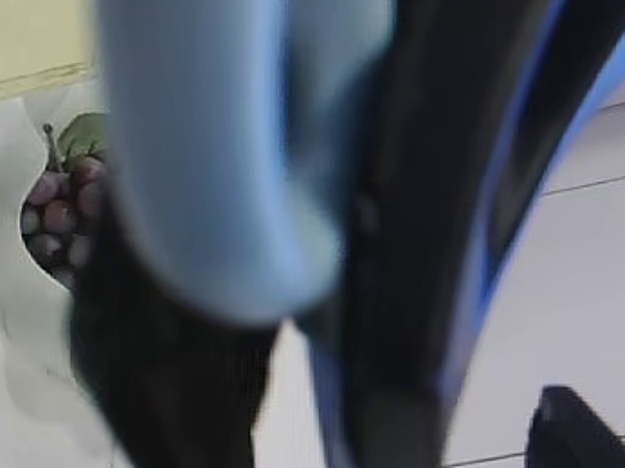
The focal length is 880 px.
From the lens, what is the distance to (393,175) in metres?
0.07

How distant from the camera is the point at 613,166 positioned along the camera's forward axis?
51.69 inches

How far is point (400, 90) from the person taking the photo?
0.07 metres

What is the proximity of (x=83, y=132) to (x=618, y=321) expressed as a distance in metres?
0.84

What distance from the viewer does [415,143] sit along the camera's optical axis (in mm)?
74

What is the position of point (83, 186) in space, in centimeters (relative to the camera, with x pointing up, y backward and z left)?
(2.5, -48.1, 12.0)

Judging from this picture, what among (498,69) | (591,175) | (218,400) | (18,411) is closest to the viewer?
(498,69)

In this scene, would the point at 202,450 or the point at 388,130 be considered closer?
the point at 388,130

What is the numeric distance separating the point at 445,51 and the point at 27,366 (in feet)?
1.50

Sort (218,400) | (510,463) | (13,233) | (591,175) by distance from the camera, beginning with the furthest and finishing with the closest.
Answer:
(591,175)
(510,463)
(13,233)
(218,400)

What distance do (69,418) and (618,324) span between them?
827mm

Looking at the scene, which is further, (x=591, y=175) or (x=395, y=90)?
(x=591, y=175)

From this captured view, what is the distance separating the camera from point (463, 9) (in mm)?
70

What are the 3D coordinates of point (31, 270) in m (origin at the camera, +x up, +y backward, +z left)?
(-0.017, -0.433, 0.131)

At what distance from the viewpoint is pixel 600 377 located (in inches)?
43.52

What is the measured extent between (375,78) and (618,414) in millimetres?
1086

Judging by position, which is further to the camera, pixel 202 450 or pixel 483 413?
pixel 483 413

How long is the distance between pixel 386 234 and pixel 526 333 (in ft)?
3.79

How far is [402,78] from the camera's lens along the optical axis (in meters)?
0.07

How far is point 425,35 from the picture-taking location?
0.07 meters

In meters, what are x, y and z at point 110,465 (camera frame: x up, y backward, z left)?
(-0.140, -0.551, 0.121)

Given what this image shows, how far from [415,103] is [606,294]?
1179mm

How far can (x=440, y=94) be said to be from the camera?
2.84 inches
